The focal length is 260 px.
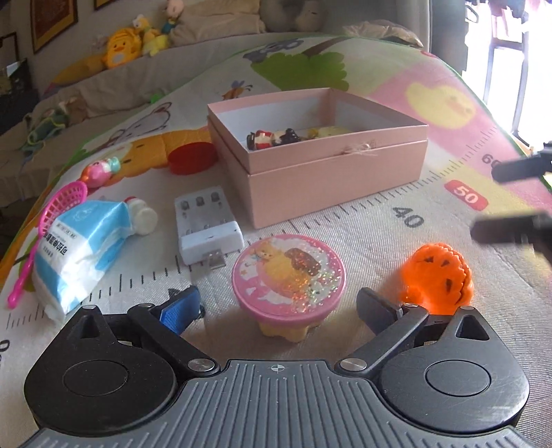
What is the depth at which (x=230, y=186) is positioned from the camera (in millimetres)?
265

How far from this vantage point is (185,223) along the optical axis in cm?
20.3

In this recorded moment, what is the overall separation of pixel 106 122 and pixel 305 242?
1344 mm

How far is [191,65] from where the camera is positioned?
3.286ft

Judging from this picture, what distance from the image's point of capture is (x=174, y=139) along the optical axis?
1.319 feet

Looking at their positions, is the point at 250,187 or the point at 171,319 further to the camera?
the point at 250,187

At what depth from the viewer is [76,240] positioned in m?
0.153

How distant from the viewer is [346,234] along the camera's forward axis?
20.2cm

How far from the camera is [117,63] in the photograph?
3.464 feet

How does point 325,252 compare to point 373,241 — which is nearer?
point 325,252

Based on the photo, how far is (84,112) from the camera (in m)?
1.140

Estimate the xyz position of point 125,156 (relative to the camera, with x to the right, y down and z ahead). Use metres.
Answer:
(-0.257, -0.120, 0.372)

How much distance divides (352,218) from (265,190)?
80mm

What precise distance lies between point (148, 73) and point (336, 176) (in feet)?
4.343

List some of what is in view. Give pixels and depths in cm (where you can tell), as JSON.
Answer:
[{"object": "pink-lidded yellow toy pot", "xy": [288, 280], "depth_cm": 11.8}, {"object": "red lid", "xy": [191, 159], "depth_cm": 29.9}, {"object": "open pink box", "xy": [321, 152], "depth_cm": 19.4}, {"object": "blue-white tissue pack", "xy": [79, 238], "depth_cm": 15.5}, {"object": "white battery charger", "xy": [205, 224], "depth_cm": 20.2}, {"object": "pink toy racket", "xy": [49, 219]}]

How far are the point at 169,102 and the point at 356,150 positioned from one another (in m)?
0.670

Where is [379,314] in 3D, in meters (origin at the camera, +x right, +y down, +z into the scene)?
(0.047, 0.040, 0.107)

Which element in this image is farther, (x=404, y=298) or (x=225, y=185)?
(x=225, y=185)
